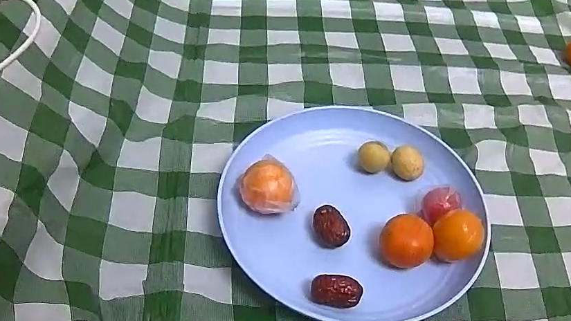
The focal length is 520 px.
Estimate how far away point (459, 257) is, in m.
0.33
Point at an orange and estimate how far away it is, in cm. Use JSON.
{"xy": [407, 234], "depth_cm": 33.3}
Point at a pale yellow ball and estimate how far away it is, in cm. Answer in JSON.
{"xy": [407, 162], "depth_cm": 38.9}
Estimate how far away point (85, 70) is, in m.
0.39
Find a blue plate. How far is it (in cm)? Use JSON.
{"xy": [276, 250], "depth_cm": 35.2}
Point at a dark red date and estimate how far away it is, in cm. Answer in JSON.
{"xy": [338, 290], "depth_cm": 31.8}
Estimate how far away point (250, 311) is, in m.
0.32
